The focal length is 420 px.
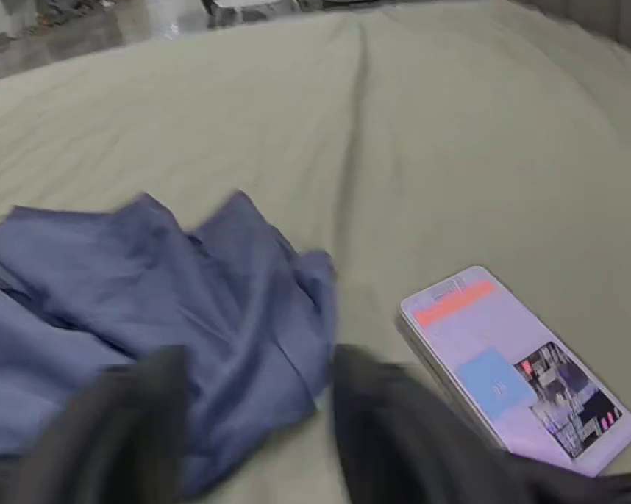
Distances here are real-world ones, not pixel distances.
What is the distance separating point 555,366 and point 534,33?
2.504 ft

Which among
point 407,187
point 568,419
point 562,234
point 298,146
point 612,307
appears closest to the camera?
point 568,419

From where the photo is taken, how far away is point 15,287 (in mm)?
281

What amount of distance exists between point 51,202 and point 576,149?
0.563 metres

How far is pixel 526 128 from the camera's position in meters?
0.420

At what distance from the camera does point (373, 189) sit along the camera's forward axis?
14.32 inches

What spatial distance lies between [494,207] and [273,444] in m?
0.247

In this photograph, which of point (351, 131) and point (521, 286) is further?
point (351, 131)

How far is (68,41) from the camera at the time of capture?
4.026m

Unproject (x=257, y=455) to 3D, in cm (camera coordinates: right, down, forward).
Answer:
(-2.6, 10.6, 20.2)

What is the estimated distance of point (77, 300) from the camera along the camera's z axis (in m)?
0.263

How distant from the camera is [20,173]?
17.79 inches

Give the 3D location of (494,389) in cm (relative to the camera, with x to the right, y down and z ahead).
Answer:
(9.7, 7.6, 21.1)

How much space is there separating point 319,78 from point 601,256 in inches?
18.28

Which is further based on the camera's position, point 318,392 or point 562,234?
point 562,234

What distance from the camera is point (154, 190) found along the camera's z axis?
39.0 cm

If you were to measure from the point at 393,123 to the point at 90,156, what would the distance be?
1.236 feet

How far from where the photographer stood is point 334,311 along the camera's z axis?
250 mm

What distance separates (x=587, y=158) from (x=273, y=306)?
347 millimetres

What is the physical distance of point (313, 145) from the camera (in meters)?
0.432

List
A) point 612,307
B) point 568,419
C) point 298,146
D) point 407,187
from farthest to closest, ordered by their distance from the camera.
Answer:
point 298,146
point 407,187
point 612,307
point 568,419

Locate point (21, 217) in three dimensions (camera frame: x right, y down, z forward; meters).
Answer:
(-0.290, -0.024, 0.347)

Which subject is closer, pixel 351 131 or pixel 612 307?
pixel 612 307
